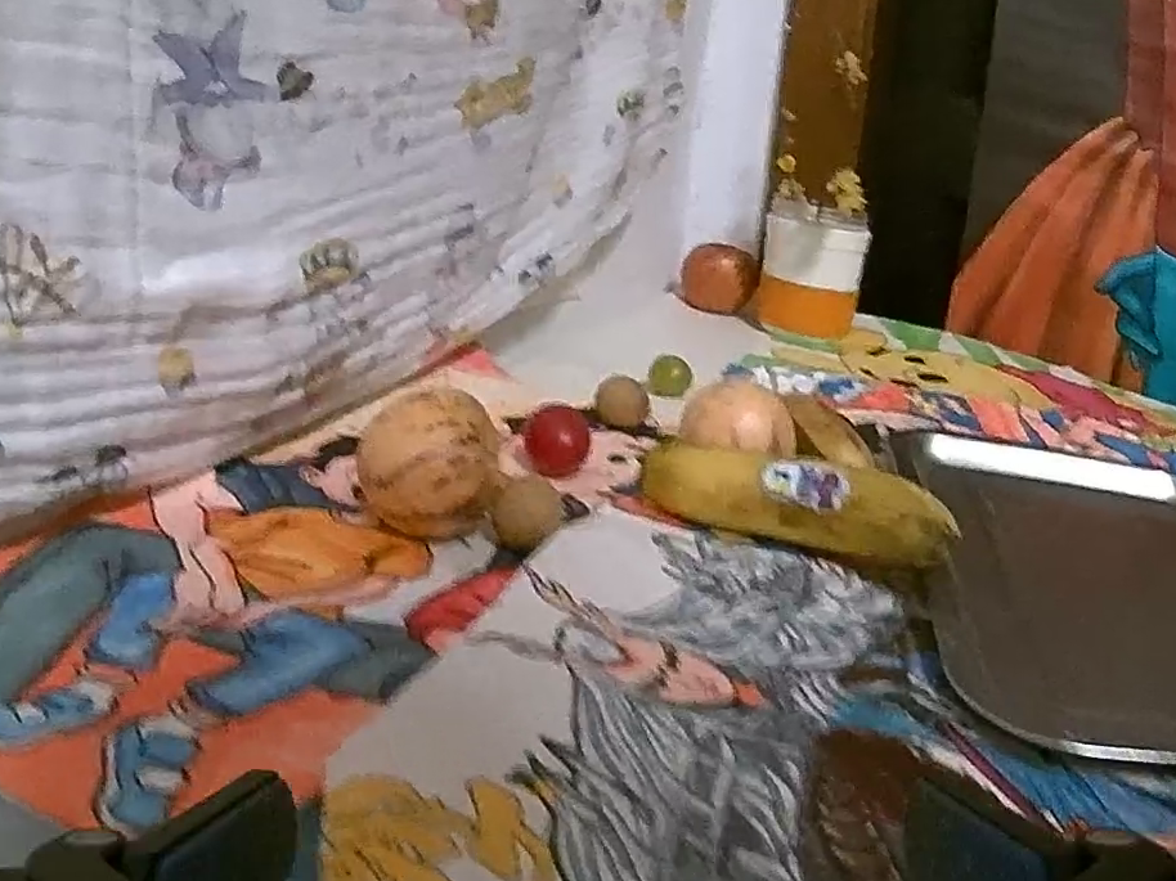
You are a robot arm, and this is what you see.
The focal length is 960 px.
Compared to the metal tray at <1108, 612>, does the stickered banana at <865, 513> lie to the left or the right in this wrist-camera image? Left
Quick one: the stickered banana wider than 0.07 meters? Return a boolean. False
